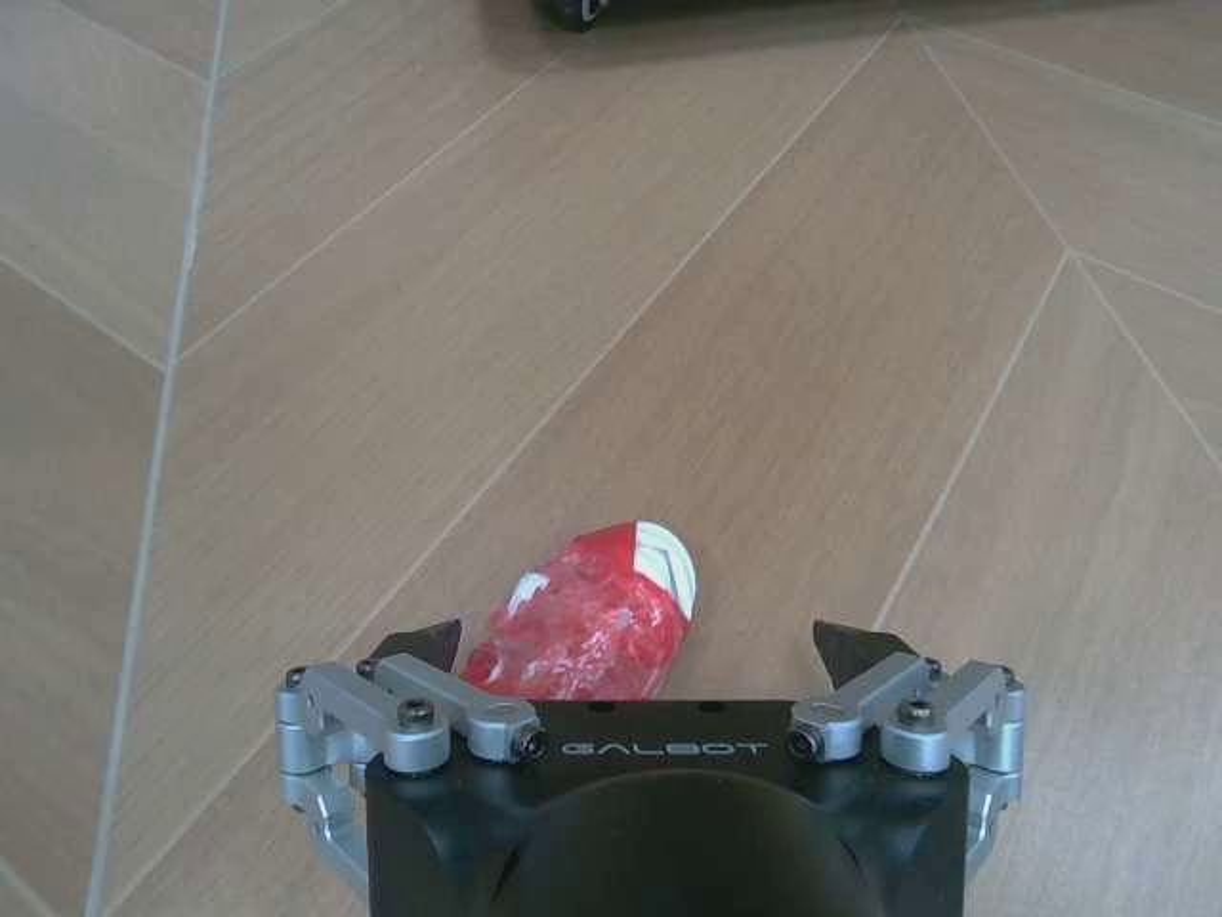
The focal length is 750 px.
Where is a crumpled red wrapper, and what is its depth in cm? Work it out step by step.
Pixel: (577, 619)
Endpoints: (495, 611), (694, 611)
Apparent span = 694 - 495 = 199 px
Real span: about 6.0 cm
Distance = focal length * real span / apparent span = 750 * 6.0 / 199 = 22.6 cm
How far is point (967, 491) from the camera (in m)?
0.275
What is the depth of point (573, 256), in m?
0.333
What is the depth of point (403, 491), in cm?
27.2
